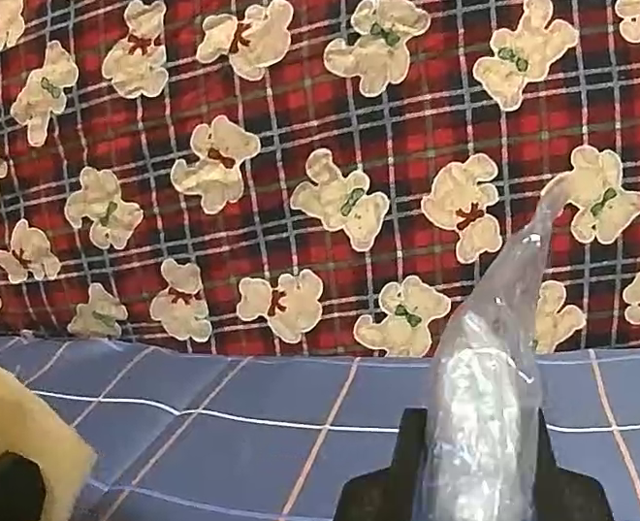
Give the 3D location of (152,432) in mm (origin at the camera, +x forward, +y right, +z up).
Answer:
(369, -113, -109)

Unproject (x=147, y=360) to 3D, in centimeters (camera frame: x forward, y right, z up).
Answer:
(47.4, -14.4, -8.0)

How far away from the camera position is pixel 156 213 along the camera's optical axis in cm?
46.9

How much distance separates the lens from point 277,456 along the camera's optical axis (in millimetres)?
336

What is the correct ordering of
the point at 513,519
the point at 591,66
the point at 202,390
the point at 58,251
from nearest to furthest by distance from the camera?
the point at 513,519 → the point at 591,66 → the point at 202,390 → the point at 58,251

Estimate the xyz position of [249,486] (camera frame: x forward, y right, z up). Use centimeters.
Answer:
(30.8, -4.2, -12.1)

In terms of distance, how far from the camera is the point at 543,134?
394 mm

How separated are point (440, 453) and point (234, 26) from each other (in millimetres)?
390

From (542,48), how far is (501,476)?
1.211 ft

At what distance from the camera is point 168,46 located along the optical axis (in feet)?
1.395

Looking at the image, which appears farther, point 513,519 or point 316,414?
point 316,414

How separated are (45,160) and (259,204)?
0.203 m

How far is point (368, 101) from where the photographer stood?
416mm

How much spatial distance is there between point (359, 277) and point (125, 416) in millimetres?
204

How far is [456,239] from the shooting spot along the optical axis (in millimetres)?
430

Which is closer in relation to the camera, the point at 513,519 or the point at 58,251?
the point at 513,519

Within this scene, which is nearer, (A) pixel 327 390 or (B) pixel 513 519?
(B) pixel 513 519

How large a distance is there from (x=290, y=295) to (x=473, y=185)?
0.167m

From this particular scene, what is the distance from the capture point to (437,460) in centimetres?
9.1

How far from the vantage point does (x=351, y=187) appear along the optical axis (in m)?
0.440

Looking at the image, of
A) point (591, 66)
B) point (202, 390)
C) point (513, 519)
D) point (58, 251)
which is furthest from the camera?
point (58, 251)

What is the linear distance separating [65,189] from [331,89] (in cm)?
24.3

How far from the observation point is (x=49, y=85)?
44.9 centimetres
